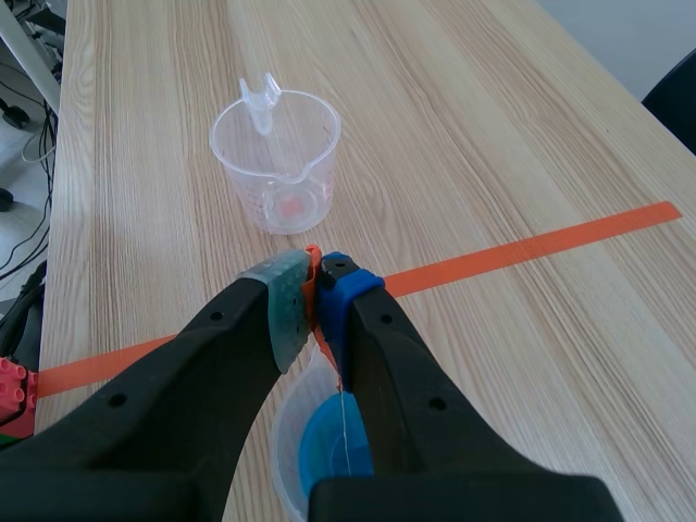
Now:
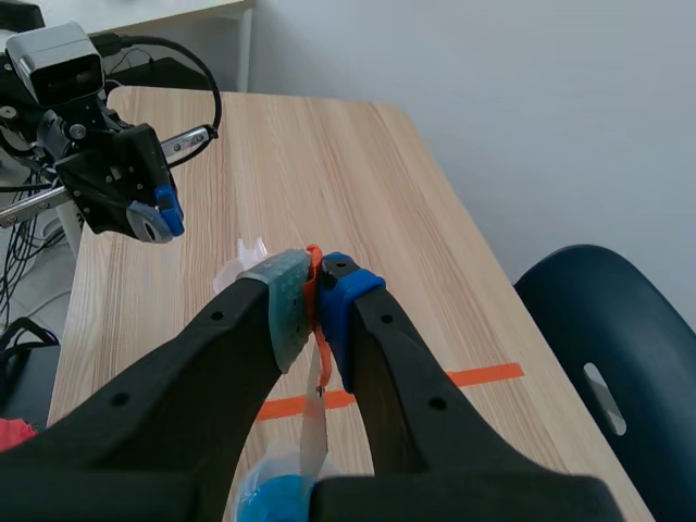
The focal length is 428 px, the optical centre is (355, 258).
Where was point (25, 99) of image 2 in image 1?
out of view
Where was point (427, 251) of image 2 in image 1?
[509, 78]
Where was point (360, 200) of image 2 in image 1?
[405, 31]
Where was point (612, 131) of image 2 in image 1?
out of view
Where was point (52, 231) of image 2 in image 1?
hidden
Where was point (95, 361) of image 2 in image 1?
[89, 274]
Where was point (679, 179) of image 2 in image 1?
out of view
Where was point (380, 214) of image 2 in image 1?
[435, 43]
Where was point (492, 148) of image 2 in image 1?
out of view
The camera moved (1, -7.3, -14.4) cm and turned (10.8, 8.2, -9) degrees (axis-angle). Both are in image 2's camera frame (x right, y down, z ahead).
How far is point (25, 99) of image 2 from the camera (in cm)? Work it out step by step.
In image 1: out of view, so can't triangulate
Depth ≈ 31.0 cm
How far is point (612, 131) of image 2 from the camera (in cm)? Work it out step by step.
In image 1: out of view, so can't triangulate
Depth ≈ 85.2 cm
